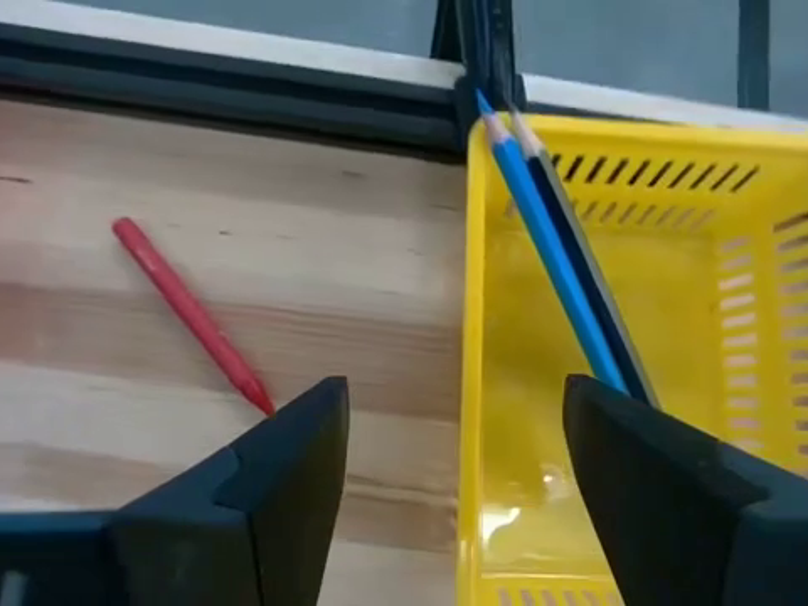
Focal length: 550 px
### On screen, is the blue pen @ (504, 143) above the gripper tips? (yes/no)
yes

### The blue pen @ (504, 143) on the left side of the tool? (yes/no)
no

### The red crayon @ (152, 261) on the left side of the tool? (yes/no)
yes

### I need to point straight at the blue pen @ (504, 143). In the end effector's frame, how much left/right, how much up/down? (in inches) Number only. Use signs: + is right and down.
0.6, -1.8

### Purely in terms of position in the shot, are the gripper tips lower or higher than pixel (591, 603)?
higher

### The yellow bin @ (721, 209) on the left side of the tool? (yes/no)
no

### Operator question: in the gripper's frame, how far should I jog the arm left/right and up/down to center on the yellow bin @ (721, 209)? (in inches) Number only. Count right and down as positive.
3.9, -0.8

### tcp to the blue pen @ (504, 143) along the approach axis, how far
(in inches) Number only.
2.1

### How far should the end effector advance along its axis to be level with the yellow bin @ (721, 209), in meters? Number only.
0.094

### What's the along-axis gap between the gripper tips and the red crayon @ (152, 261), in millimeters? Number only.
87

